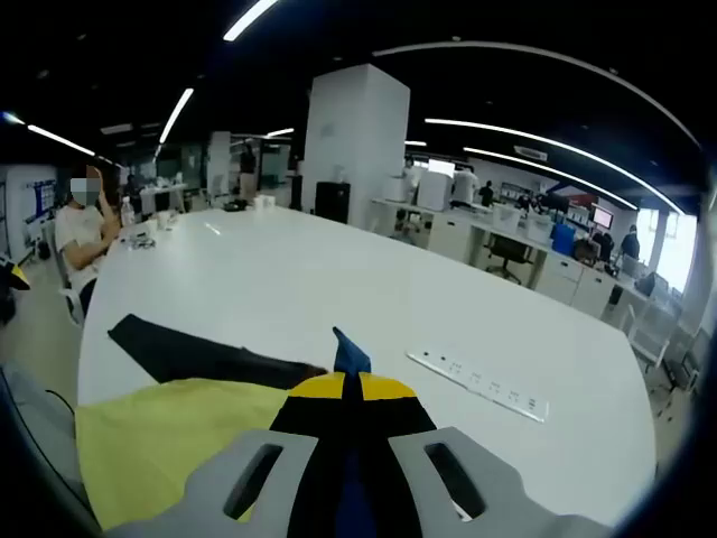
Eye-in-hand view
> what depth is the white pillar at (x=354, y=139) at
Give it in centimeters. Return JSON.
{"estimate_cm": 256.1}
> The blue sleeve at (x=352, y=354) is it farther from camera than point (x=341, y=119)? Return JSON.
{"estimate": false}
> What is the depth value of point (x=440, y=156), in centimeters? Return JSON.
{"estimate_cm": 594.7}
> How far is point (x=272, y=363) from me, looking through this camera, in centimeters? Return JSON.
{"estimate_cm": 33.7}
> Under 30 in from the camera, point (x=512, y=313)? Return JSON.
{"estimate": true}
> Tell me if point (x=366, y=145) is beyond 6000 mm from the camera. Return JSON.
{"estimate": false}
